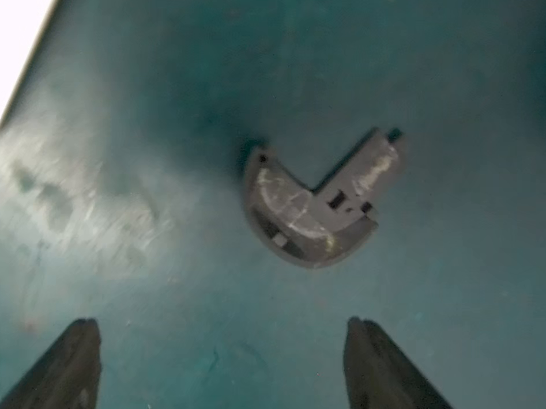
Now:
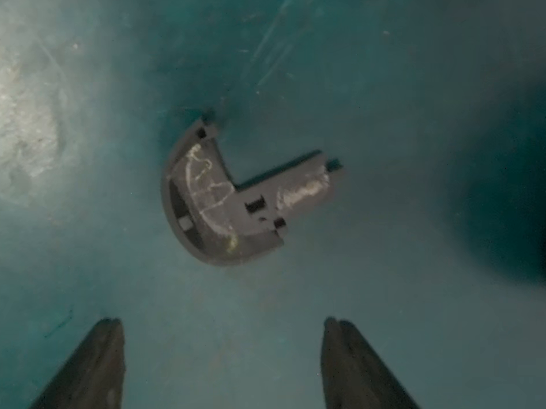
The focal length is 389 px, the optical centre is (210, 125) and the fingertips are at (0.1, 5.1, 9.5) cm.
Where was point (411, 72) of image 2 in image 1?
[432, 20]
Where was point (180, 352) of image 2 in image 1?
[325, 359]
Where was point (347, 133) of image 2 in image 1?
[396, 101]
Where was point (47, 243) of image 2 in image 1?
[174, 300]
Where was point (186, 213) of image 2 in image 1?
[277, 231]
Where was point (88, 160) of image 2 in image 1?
[181, 219]
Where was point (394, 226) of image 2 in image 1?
[484, 165]
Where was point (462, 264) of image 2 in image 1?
out of view
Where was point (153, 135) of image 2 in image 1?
[223, 177]
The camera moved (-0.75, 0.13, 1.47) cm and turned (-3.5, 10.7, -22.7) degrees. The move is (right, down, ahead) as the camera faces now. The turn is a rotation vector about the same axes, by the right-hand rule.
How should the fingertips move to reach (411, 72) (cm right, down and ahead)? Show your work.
In image 1: (432, 20)
Lens distortion: small, but non-square pixels can throw off triangulation
Depth by eye ≈ 12.9 cm
Right of the camera ≈ 6.7 cm
Down from the camera ≈ -1.6 cm
Offset = (right, down, depth) − fingertips = (6.7, -1.6, 12.9) − (0.1, 5.1, 9.5) = (6.6, -6.7, 3.4) cm
Would the fingertips close on that exact spot? no
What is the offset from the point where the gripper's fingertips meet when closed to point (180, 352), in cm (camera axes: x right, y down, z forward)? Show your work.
In image 1: (325, 359)
Lens distortion: small, but non-square pixels can throw off triangulation
Depth by eye ≈ 16.0 cm
Right of the camera ≈ -1.3 cm
Down from the camera ≈ 8.7 cm
Offset = (right, down, depth) − fingertips = (-1.3, 8.7, 16.0) − (0.1, 5.1, 9.5) = (-1.4, 3.6, 6.5) cm
Would the fingertips close on that exact spot? no
